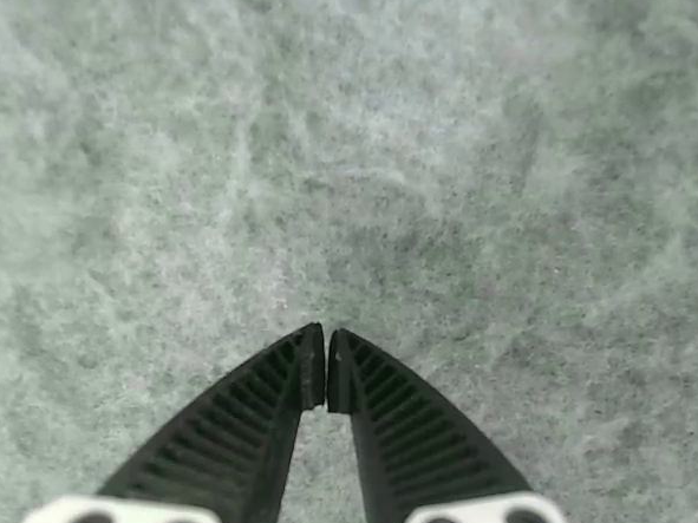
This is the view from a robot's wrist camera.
Camera distance of the surface at (208, 200)?
12.8 cm
In this image, which is closer: the surface at (350, 338) or the surface at (337, 514)?
the surface at (350, 338)
How far from the surface at (23, 358) is the surface at (12, 420)?
1.9 cm
